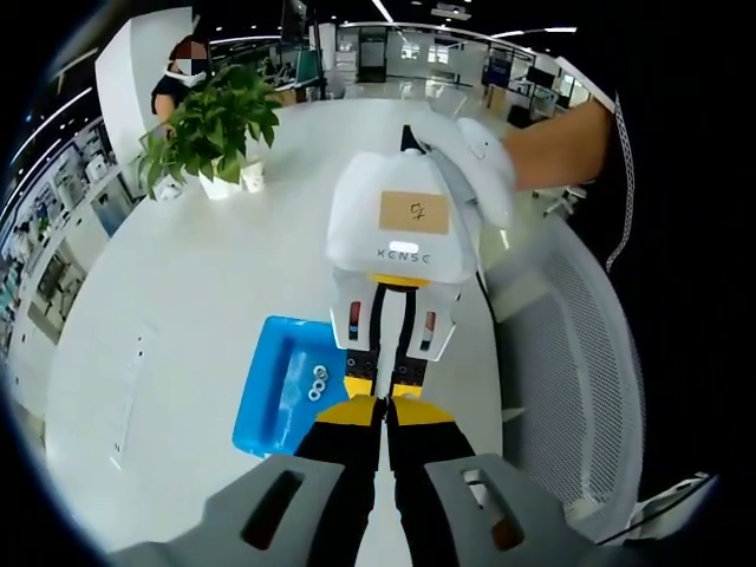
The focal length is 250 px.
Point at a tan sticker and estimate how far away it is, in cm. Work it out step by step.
Position in the image: (405, 212)
Edge pixels: (380, 209), (448, 215)
Span in pixels = √((448 − 380)² + (215 − 209)²) = 68 px
Actual span ≈ 2.5 cm
Depth = focal length × actual span ÷ span in pixels = 250 × 2.5 ÷ 68 = 9.2 cm
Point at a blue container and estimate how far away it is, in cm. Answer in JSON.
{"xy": [277, 414], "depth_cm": 25.6}
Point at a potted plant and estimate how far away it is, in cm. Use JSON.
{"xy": [208, 126], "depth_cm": 33.1}
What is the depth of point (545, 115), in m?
3.24
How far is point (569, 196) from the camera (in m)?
1.69
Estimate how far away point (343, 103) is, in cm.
119.7
